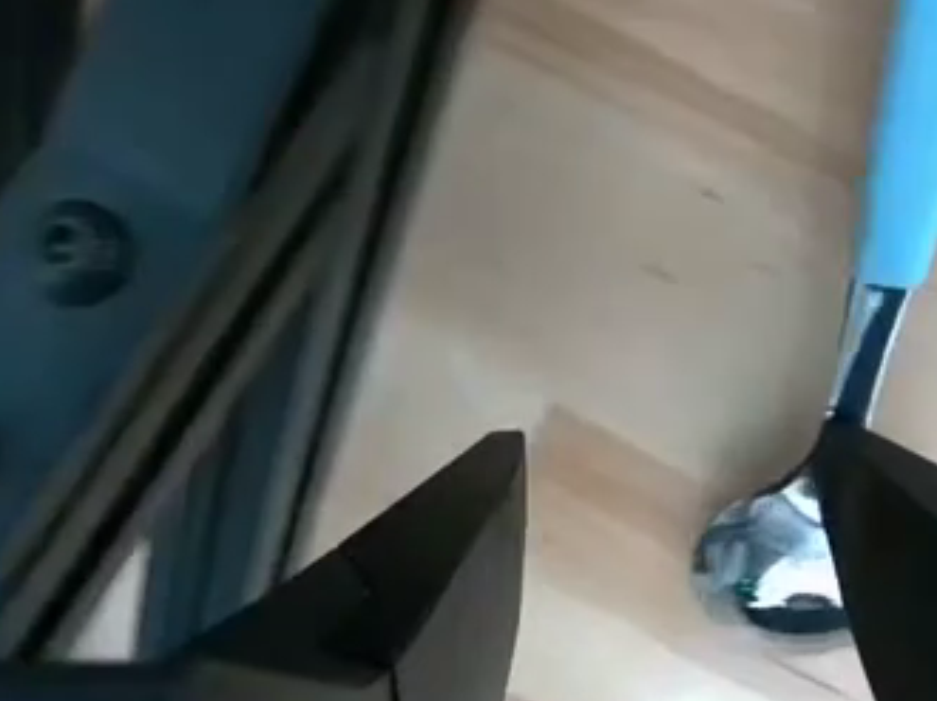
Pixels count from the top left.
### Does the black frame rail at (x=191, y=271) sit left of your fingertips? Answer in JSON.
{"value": true}

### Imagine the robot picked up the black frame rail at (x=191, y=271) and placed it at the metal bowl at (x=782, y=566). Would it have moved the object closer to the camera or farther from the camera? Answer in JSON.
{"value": "farther"}

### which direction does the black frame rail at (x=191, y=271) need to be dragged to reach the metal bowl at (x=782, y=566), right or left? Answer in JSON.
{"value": "right"}

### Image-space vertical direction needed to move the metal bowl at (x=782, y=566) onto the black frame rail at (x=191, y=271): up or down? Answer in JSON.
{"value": "up"}

